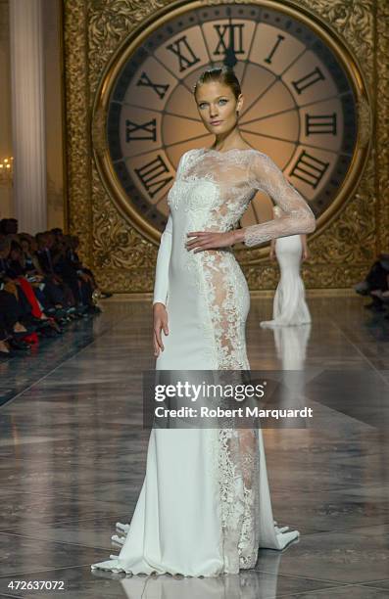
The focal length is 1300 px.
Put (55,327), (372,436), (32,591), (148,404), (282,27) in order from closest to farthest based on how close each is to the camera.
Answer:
(32,591), (372,436), (148,404), (55,327), (282,27)

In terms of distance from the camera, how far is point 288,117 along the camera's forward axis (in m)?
19.0

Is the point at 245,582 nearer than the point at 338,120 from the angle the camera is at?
Yes

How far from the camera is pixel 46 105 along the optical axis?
63.1ft

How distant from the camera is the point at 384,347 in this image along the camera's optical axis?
10719 millimetres

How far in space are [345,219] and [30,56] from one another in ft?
16.9

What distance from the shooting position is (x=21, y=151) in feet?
61.3

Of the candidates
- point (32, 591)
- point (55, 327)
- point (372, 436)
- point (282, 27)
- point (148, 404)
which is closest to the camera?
point (32, 591)

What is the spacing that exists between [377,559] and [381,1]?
16.2 metres

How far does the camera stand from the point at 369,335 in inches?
473

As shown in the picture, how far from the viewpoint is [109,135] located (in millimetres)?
19125

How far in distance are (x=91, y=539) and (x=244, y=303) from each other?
95 cm

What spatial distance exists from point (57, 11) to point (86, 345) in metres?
8.77

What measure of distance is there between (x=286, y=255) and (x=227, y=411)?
33.1ft

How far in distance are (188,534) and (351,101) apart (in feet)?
51.9

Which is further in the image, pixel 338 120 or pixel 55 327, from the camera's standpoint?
pixel 338 120

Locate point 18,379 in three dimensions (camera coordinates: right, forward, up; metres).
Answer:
(-1.23, 9.05, -0.56)

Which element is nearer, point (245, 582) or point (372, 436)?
point (245, 582)

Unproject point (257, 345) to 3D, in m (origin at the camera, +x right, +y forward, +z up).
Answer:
(0.53, 11.05, -0.40)

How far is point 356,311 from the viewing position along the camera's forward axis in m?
15.5

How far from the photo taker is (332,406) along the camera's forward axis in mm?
7391

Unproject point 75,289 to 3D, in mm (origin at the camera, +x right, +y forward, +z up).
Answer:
(-1434, 15703, 124)

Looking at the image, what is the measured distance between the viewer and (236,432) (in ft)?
12.9
